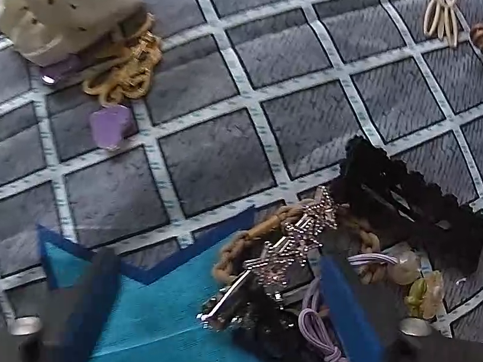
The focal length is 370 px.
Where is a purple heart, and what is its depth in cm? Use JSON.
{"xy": [109, 126], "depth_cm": 14.3}
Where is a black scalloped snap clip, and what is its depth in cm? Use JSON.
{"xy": [410, 204], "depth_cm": 13.1}
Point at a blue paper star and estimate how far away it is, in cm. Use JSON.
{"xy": [144, 351], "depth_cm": 12.5}
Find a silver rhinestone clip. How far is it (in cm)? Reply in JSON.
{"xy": [275, 256], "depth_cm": 12.0}
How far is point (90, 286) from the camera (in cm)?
8.5
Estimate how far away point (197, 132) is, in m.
0.145
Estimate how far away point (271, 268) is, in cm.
11.9
